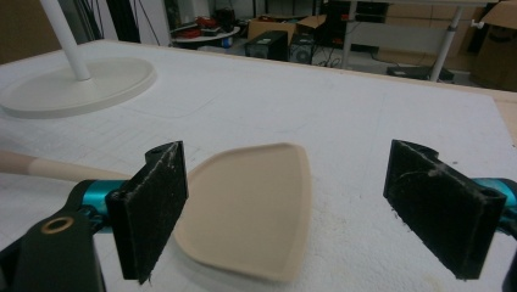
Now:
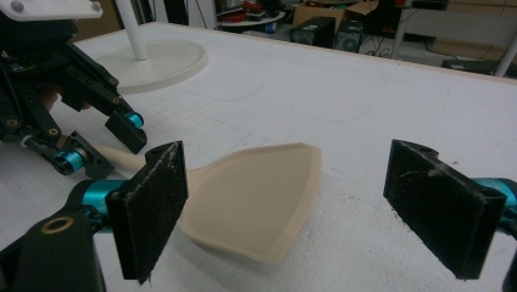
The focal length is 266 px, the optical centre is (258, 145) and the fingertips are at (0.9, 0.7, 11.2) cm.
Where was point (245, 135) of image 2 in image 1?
[193, 151]
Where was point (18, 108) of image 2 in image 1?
out of view
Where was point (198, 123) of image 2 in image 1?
[144, 142]
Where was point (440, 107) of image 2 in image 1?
[378, 111]
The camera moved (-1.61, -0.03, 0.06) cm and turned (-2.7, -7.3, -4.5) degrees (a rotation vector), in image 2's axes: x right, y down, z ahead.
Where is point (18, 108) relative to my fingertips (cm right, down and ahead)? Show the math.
In image 1: out of view, so can't triangulate
Depth by eye ≈ 18.4 cm
Right of the camera = (x - centre x) · depth / focal length = (18 - 258) · 18.4 / 266 = -16.6 cm
Down from the camera = (y - centre y) · depth / focal length = (108 - 145) · 18.4 / 266 = -2.6 cm
Offset = (right, down, depth) - fingertips = (-16.6, -2.6, 18.4) - (0.9, 0.7, 11.2) = (-17.5, -3.3, 7.2) cm
Between the fingers? no
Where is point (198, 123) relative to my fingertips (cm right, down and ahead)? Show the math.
In image 1: (144, 142)
Lens distortion: small
With the camera's turn undone = (144, 142) rotated by (2.7, 7.3, 4.5) degrees = (183, 123)
Shift in x = 183 - 198 = -15 px
Pixels from centre = 183 - 258 = -75 px
Depth = (focal length · move right - pixels from centre · move ahead) / shift = (266 · (-1.61) - (-75) · 0.06) / (-15) = (-428.26 - (-4.5)) / (-15) = -423.76 / (-15) = 28.3 cm
Right of the camera = (x - centre x) · depth / focal length = (198 - 258) · 28.3 / 266 = -6.4 cm
Down from the camera = (y - centre y) · depth / focal length = (123 - 145) · 28.3 / 266 = -2.3 cm
Offset = (right, down, depth) - fingertips = (-6.4, -2.3, 28.3) - (0.9, 0.7, 11.2) = (-7.3, -3.0, 17.1) cm
Between the fingers? no
